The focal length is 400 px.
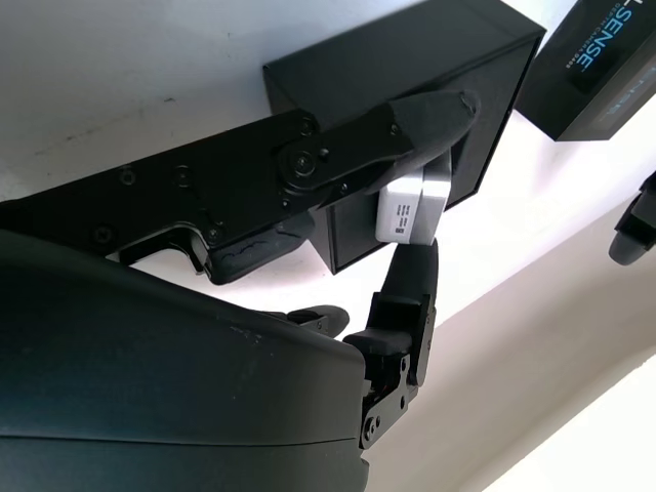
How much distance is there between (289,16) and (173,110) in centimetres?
4.6

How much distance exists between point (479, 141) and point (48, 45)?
147 mm

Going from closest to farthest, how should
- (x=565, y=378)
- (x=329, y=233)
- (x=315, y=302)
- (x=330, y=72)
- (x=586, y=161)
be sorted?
(x=330, y=72) → (x=329, y=233) → (x=315, y=302) → (x=586, y=161) → (x=565, y=378)

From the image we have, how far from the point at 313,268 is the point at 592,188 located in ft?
1.620

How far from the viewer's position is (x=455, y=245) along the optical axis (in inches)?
16.15

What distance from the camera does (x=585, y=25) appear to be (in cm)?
19.6

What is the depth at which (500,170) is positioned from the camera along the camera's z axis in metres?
0.319

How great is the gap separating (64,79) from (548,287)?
109.5 centimetres

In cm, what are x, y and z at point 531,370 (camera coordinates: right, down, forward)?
(46.3, 29.5, 95.0)

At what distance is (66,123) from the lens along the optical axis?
0.110 metres

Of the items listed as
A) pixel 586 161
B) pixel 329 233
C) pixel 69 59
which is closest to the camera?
pixel 69 59

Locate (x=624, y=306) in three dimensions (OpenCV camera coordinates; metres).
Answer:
(0.717, 0.150, 0.991)

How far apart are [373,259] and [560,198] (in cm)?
32.7

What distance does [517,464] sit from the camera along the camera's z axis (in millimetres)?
761

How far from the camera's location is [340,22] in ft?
0.438

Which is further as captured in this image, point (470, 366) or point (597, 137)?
point (470, 366)

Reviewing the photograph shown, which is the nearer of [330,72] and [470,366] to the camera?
[330,72]

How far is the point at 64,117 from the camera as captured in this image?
0.109 meters

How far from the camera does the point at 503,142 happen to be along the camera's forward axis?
0.920 ft

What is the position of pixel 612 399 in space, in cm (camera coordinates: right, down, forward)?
(54.9, 30.4, 79.4)

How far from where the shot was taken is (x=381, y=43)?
132 mm

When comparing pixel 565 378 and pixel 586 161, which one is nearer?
pixel 586 161

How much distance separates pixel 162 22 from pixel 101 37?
0.015 m
